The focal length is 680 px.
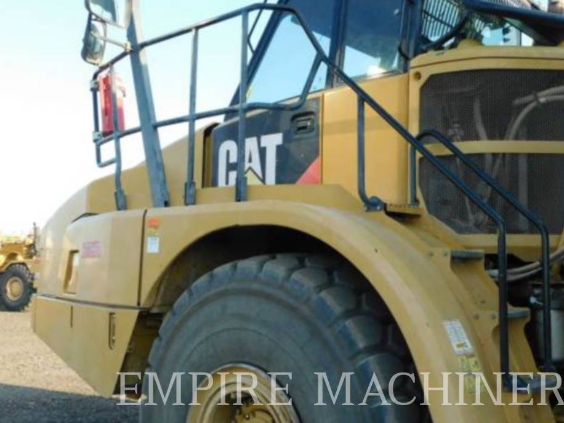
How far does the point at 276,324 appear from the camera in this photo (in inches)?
106

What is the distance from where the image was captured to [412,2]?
3.43 m

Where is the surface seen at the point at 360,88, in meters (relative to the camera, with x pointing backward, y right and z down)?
(-2.96, 0.35, -0.54)

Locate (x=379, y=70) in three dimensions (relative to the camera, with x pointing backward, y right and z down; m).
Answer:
(-3.45, 0.50, -0.72)

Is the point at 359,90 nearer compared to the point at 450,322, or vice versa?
the point at 450,322

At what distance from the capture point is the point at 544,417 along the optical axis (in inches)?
96.0

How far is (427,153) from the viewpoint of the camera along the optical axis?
9.05 feet

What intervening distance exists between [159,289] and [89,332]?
67 cm

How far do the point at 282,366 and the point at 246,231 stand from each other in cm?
94

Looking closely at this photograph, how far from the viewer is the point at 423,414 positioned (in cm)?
238

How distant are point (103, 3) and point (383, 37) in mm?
1641

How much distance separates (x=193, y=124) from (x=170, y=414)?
1.52m

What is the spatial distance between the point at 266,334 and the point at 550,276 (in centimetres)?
118

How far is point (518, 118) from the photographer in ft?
9.94

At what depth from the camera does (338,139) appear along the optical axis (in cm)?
341

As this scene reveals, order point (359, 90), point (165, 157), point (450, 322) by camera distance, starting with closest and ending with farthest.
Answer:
point (450, 322)
point (359, 90)
point (165, 157)

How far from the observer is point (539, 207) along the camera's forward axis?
3017 millimetres

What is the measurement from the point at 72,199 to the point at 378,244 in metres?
3.31

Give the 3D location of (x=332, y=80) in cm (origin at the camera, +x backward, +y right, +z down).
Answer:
(-355, 27, -69)

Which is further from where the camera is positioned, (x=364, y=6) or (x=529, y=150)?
(x=364, y=6)

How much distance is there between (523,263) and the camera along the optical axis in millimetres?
3030

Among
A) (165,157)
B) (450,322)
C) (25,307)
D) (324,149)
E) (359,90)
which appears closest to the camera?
(450,322)

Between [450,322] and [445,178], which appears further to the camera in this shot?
[445,178]
